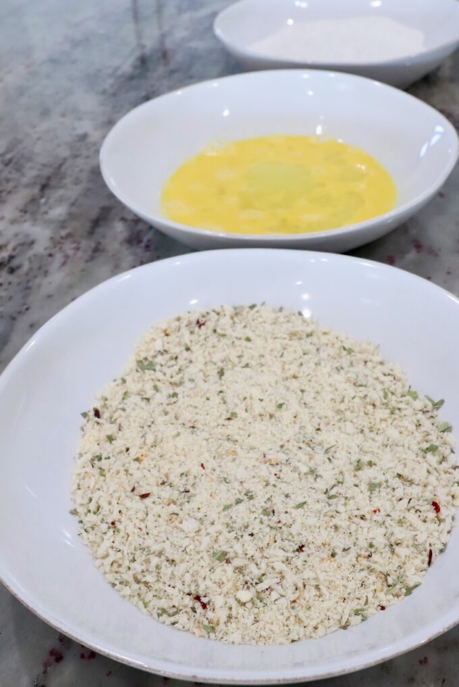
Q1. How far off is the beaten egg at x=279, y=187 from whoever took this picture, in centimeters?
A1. 54.6 cm

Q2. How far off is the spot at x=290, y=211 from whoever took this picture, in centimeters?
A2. 52.7 cm

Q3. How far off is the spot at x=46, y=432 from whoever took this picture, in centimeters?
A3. 43.8 cm

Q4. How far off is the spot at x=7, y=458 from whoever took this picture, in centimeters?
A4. 42.3 cm

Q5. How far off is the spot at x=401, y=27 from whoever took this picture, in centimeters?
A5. 68.5 cm

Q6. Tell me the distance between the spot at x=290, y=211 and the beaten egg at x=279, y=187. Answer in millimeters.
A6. 25 mm

